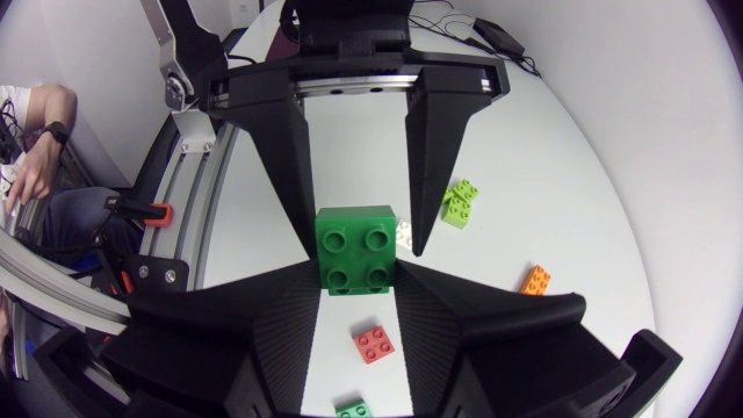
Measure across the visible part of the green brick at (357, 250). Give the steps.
Actual size ≈ 3.3 cm
Opposite edges: (317, 252), (395, 249)
Apparent size = sqrt((395 - 317)^2 + (252 - 249)^2) = 78 px
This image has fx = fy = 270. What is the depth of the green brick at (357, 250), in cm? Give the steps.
Depth = focal length * actual size / apparent size = 270 * 3.3 / 78 = 11.4 cm
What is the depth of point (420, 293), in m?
0.071
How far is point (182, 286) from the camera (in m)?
0.211
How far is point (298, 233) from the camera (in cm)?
11.7
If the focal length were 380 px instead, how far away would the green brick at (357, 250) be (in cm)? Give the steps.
Depth = focal length * actual size / apparent size = 380 * 3.3 / 78 = 16.1 cm
